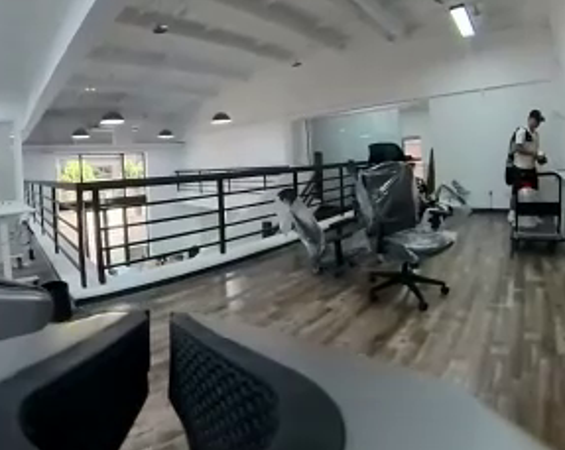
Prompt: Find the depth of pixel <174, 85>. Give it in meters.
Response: 4.690m

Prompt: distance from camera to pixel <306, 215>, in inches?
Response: 120.4in

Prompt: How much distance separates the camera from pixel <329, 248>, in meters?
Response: 3.090m

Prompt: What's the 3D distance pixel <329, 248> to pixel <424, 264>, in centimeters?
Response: 98.3cm

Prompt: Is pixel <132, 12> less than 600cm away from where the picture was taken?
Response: yes

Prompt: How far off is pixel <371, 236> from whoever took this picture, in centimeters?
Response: 256.7cm

